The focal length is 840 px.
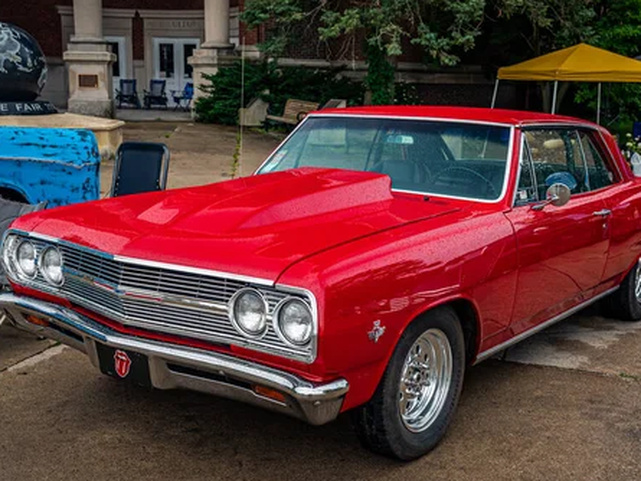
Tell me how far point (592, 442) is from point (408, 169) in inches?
72.5

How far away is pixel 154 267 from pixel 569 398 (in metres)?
2.62

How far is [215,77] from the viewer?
21479 millimetres

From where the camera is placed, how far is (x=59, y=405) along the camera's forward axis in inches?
185

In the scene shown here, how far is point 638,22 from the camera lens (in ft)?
62.7

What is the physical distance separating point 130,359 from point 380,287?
1.16 m

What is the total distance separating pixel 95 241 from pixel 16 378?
5.40ft

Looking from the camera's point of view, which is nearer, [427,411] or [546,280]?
[427,411]

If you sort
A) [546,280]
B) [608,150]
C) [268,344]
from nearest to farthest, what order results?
1. [268,344]
2. [546,280]
3. [608,150]

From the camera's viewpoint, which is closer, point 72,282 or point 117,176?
point 72,282

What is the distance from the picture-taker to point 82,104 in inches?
808

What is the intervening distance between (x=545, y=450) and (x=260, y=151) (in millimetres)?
12760

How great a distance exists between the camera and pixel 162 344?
3665 millimetres

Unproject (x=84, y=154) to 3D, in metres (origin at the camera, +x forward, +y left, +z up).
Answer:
(6.79, 1.87, 0.68)

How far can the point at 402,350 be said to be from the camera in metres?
3.71

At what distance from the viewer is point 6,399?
4.79 metres

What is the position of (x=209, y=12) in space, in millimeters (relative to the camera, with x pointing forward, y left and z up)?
(23070, 2999, 6184)

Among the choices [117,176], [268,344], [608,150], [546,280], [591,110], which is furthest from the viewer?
[591,110]

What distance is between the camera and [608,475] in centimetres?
389

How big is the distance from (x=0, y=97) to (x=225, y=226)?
7.51 meters

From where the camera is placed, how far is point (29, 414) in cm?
459

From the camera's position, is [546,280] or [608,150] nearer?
[546,280]

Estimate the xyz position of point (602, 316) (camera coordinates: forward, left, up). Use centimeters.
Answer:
(668, -227, -61)
